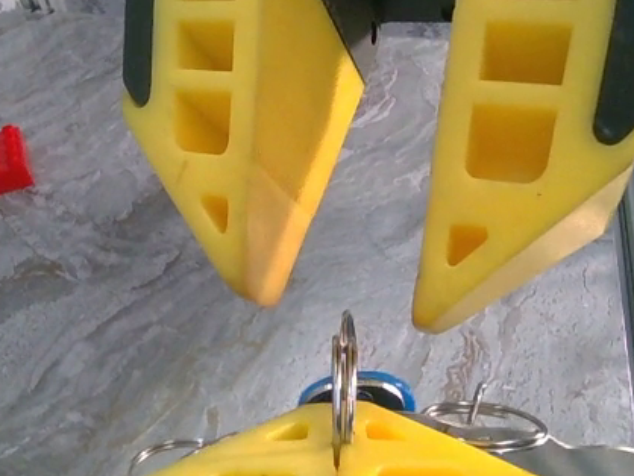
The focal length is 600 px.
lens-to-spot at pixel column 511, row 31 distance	77 mm
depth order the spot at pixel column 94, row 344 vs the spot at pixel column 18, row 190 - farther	the spot at pixel column 18, row 190
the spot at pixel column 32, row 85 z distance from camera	582 mm
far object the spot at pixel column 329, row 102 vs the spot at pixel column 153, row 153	the spot at pixel column 329, row 102
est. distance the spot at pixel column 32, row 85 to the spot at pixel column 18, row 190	183 mm
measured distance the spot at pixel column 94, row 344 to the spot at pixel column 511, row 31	312 mm
